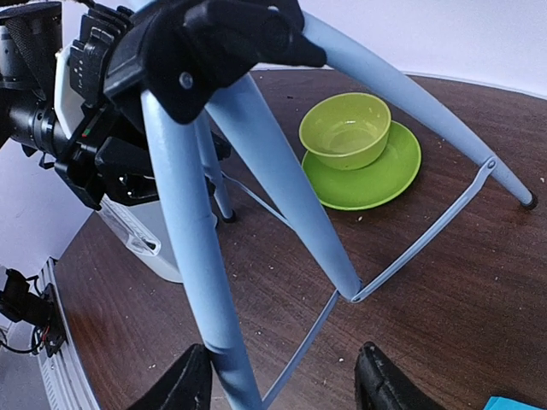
Aligning the claw with the bowl at pixel (344, 130) in the gripper's own frame takes 8.7 cm to the right and 2.6 cm up.
Lining my fingers up with the tripod leg at pixel (172, 141) takes a sideways move of 3.0 cm to the left.
Along the tool axis, the tripod leg at pixel (172, 141) sits beyond the tool tip by 1.0 cm.
The approach-axis offset between the TCP and the bowl at pixel (344, 130) is 32.2 cm.
Aligning the fingers with the tripod leg at pixel (172, 141), as seen in the wrist camera, takes a vertical move of 7.3 cm up.
